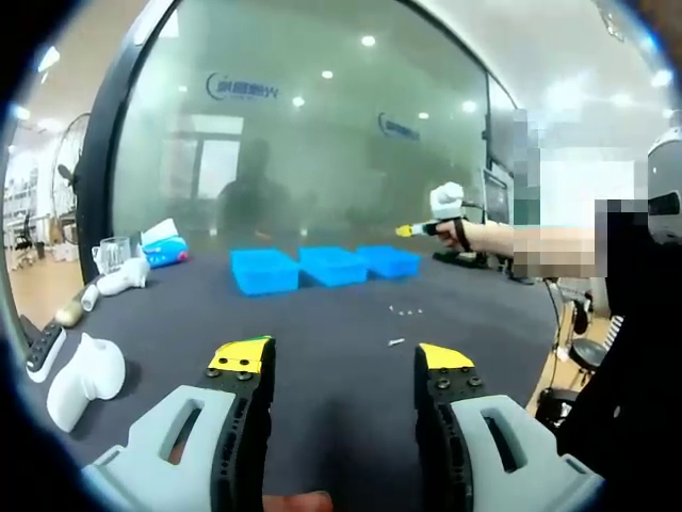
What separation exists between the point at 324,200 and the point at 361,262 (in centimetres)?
32.8

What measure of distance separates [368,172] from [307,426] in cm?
80.4

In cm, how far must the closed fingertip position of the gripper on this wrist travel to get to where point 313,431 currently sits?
9.9

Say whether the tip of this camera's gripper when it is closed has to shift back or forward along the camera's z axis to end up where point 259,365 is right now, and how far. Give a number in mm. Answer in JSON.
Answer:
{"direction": "back", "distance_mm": 46}

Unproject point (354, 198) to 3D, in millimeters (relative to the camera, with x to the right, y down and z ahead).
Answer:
(23, -177, 807)

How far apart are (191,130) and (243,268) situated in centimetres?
47.2

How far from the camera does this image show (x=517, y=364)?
20.8 centimetres

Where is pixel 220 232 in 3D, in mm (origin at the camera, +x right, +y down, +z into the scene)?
(-380, -47, 594)

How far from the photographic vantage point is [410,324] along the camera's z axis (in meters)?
0.331

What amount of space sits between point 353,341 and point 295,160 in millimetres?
582

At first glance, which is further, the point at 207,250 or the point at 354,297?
the point at 207,250

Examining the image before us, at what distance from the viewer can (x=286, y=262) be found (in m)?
0.446

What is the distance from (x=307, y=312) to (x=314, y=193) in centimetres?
47.3

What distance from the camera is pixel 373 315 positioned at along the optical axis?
1.175ft

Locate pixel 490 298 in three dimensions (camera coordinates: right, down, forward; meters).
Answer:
(0.339, 0.119, 0.451)

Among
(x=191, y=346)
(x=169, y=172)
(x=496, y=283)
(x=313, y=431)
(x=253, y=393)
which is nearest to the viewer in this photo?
(x=253, y=393)

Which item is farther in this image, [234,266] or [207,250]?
[207,250]

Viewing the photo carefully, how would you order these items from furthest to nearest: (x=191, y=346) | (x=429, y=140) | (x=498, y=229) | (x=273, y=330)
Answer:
1. (x=429, y=140)
2. (x=498, y=229)
3. (x=273, y=330)
4. (x=191, y=346)

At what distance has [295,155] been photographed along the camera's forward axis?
662mm

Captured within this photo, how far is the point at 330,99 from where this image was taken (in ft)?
2.192

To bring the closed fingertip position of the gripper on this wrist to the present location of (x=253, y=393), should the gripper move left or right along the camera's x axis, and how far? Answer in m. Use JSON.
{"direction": "left", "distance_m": 0.031}

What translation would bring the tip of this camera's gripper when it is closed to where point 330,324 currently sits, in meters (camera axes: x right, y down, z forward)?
(-0.022, 0.061, 0.192)

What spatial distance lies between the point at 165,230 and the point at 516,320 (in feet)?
2.694

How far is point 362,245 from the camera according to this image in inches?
34.32

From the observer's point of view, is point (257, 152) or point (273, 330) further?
point (257, 152)

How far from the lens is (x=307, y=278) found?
509 mm

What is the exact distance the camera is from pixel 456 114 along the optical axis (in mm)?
1011
